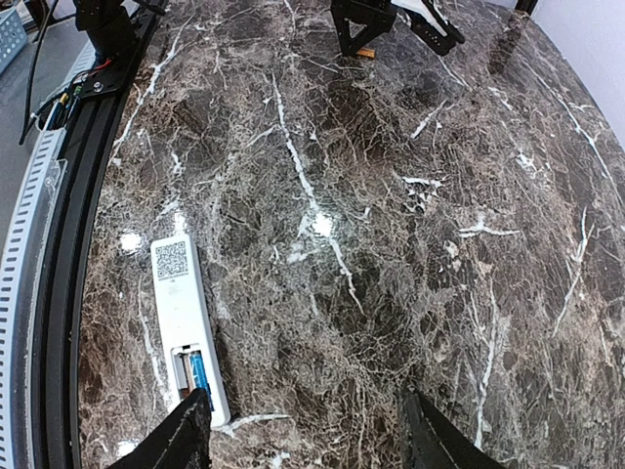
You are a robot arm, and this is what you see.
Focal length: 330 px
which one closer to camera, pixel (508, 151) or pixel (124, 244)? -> pixel (124, 244)
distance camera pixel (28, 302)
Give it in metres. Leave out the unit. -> 0.243
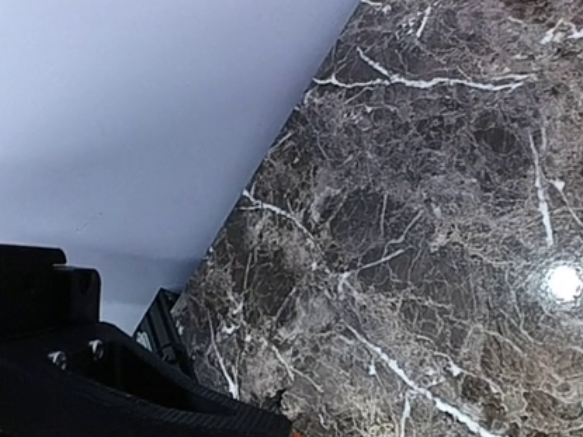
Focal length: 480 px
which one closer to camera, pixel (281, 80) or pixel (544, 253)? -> pixel (544, 253)
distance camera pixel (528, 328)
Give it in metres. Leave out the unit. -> 0.270
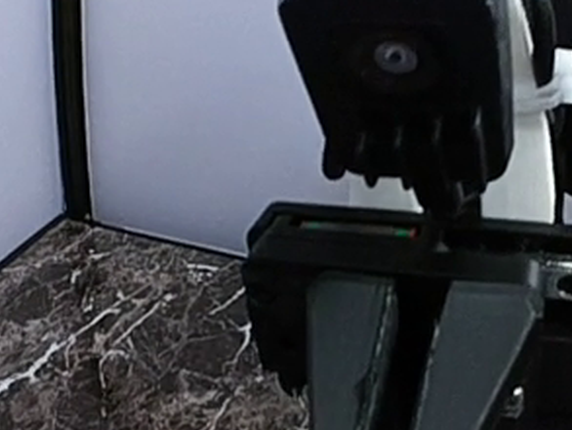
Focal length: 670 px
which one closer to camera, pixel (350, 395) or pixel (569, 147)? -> pixel (350, 395)
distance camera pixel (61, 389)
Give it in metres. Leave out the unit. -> 0.603
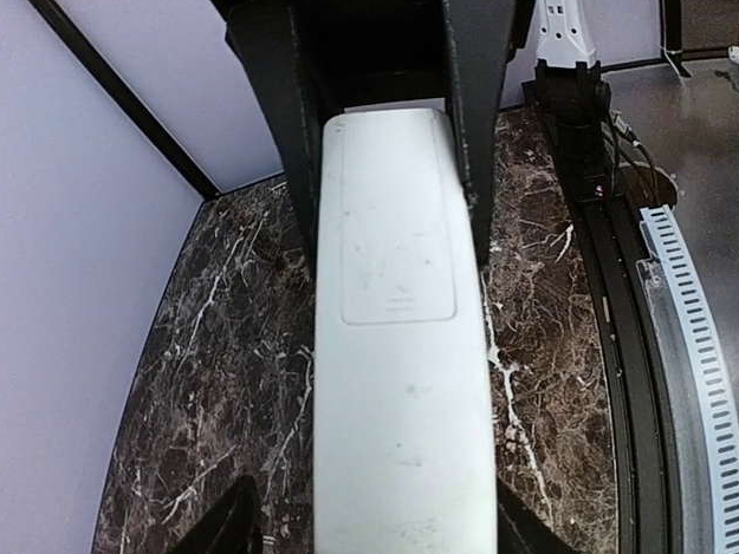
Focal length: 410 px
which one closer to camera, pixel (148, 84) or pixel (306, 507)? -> pixel (306, 507)
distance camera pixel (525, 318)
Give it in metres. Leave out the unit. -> 0.403
